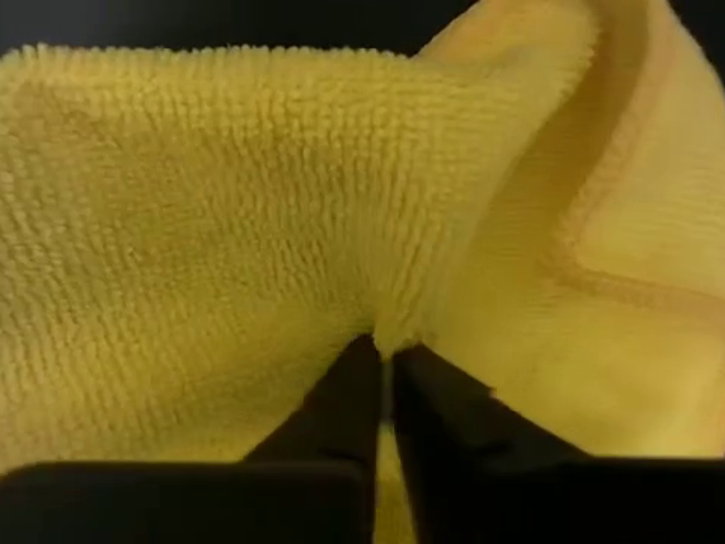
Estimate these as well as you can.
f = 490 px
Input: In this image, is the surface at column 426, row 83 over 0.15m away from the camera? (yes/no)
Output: no
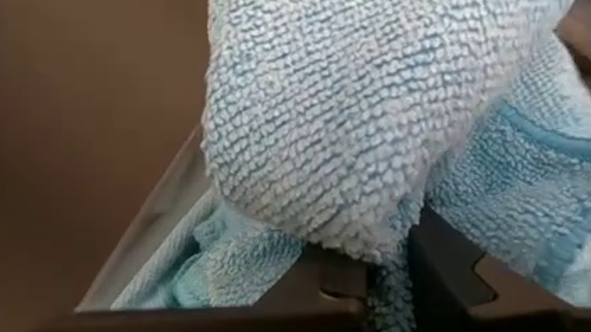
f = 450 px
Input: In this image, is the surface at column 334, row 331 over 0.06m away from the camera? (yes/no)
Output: no
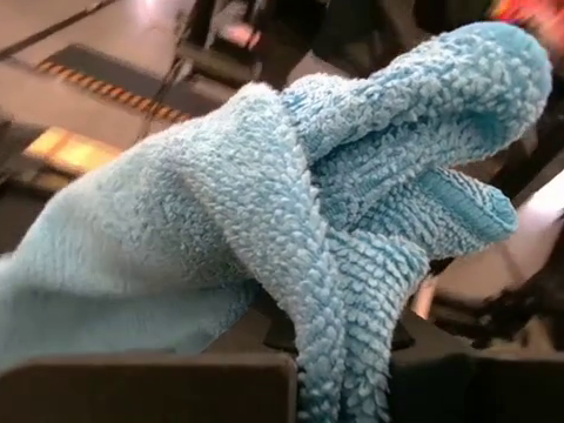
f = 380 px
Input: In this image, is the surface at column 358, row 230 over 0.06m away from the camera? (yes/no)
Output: yes
